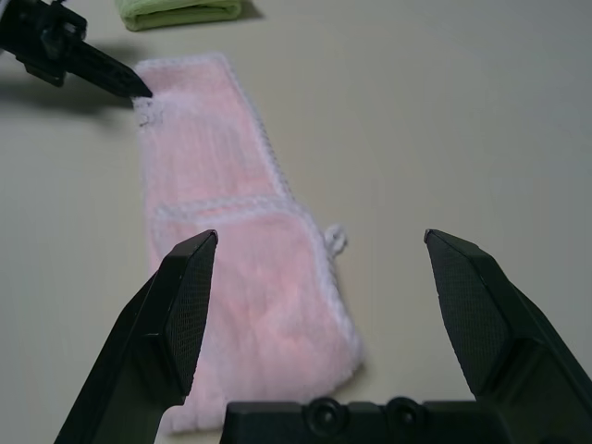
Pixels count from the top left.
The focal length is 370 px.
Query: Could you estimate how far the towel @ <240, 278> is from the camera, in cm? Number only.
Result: 27.0
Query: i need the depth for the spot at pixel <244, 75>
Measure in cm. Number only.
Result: 38.3
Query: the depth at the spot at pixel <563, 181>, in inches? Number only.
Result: 12.1
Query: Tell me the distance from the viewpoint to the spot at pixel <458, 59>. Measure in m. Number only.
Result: 0.401
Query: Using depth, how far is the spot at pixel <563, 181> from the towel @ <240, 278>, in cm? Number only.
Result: 28.3
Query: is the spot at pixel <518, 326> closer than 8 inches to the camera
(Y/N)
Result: Y
